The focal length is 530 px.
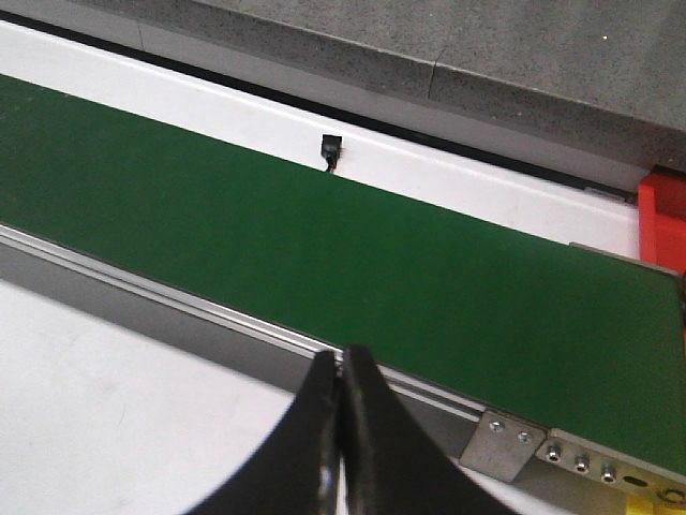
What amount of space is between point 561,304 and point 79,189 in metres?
0.342

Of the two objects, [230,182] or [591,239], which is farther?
[591,239]

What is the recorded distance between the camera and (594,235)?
492mm

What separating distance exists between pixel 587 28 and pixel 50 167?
0.552 metres

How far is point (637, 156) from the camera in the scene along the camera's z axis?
19.15 inches

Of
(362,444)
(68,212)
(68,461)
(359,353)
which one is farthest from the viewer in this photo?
(68,212)

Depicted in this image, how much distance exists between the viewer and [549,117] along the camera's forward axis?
1.611ft

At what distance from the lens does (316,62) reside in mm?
548

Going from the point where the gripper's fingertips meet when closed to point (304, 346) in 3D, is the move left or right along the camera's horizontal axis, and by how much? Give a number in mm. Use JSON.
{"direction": "left", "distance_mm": 24}

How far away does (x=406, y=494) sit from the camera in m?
0.064

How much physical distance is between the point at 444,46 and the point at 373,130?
12.0 cm

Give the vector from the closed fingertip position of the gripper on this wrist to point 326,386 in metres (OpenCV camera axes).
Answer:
(-0.005, -0.007, -0.023)

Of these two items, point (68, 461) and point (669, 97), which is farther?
point (669, 97)

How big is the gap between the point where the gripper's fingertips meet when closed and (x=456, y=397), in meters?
0.193

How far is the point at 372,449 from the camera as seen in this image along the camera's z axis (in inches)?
2.95

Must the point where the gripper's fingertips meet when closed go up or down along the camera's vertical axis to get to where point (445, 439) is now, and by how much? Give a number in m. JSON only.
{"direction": "down", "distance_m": 0.086}

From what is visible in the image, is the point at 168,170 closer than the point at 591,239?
Yes

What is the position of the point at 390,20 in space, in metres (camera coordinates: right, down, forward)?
(0.053, -0.235, 0.557)

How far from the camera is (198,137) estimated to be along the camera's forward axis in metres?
0.435

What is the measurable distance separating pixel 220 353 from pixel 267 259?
0.073 m

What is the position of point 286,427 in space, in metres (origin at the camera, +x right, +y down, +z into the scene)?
(-0.008, 0.028, 0.081)

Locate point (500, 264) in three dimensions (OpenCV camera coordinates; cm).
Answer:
(10.9, 1.3, 36.2)

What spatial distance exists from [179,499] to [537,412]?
0.208 meters

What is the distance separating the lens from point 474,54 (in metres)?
0.520

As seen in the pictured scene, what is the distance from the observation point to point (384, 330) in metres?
0.315

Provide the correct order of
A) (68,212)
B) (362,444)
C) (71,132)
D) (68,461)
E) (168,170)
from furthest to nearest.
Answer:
(71,132) > (168,170) > (68,212) > (68,461) > (362,444)

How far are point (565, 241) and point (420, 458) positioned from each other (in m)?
0.456
